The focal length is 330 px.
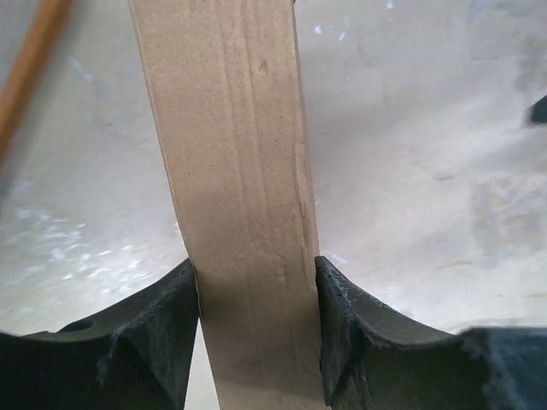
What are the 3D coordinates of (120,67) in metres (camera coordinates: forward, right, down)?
(0.259, -0.124, -0.110)

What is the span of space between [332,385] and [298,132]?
0.268 ft

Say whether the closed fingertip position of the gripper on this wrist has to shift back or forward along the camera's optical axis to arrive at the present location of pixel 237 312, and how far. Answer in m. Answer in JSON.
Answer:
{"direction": "back", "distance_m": 0.023}

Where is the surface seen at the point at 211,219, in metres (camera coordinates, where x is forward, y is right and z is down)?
(0.116, -0.023, 0.004)

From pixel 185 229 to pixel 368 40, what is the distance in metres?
0.257

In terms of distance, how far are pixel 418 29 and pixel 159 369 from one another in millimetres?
332

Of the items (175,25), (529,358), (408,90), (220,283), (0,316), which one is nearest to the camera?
(529,358)

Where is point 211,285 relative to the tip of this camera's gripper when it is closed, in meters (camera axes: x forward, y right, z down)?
(-0.025, -0.017, 0.004)

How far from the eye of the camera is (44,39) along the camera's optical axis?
235 mm

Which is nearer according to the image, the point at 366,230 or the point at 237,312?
the point at 237,312

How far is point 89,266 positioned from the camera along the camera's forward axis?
0.257 m

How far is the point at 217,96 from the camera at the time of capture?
10.5 cm

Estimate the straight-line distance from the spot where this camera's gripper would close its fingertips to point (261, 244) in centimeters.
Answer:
3.3

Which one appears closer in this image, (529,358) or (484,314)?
(529,358)

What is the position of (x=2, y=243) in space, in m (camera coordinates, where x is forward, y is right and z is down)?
(0.247, -0.207, 0.027)

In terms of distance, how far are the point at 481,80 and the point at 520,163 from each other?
0.088 meters

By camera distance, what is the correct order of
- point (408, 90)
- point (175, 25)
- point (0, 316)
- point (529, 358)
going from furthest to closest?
1. point (408, 90)
2. point (0, 316)
3. point (175, 25)
4. point (529, 358)

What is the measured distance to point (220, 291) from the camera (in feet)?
0.406

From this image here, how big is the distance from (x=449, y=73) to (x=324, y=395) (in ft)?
0.973

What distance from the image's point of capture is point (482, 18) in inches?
12.06

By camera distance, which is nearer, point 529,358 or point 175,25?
point 529,358

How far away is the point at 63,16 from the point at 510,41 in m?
0.386

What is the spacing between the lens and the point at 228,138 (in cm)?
10.9

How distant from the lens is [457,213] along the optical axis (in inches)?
12.00

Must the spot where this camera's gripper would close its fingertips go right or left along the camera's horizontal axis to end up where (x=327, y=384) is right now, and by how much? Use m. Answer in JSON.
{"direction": "right", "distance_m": 0.026}

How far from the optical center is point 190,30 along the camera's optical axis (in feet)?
0.331

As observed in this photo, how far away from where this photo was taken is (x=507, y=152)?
1.023 ft
